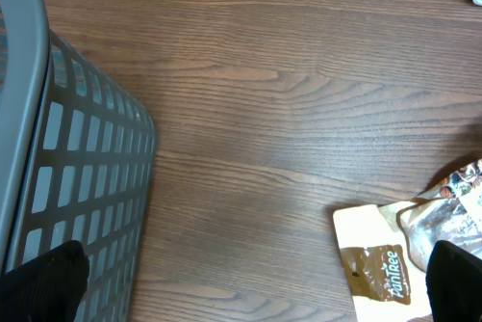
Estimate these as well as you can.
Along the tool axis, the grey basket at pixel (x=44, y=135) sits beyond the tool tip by 8.2 centimetres.
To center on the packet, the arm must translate right.
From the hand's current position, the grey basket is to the left.
